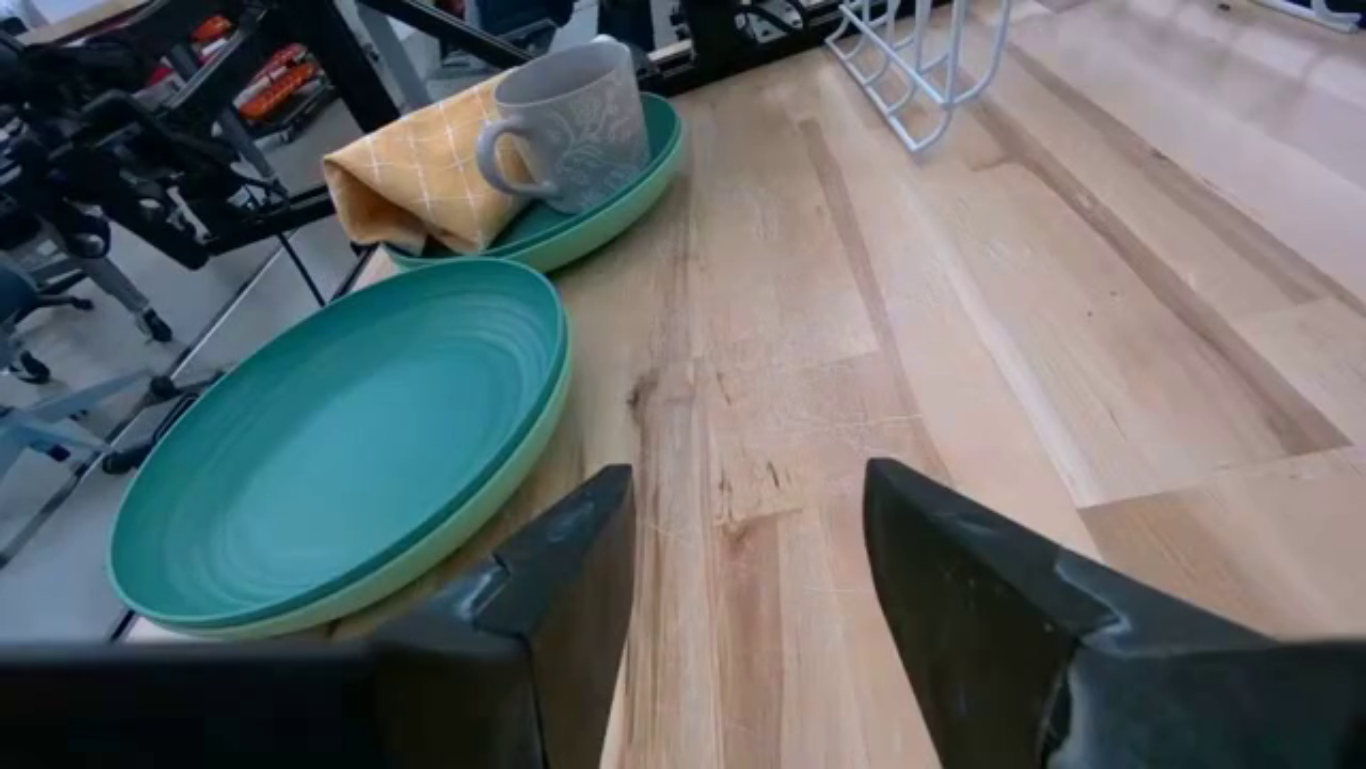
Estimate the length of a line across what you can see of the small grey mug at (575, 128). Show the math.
Physical size ~ 11.4 cm
Edge pixels: (479, 162), (641, 106)
Size in pixels = sqrt((641 - 479)**2 + (162 - 106)**2) = 171 px
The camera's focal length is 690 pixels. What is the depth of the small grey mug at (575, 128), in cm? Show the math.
Distance = focal length * physical size / size in pixels = 690 * 11.4 / 171 = 46.0 cm
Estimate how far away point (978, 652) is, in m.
0.072
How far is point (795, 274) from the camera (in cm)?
41.1
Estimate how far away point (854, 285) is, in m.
0.384
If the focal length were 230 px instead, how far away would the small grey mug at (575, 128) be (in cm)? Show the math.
Distance = focal length * physical size / size in pixels = 230 * 11.4 / 171 = 15.3 cm
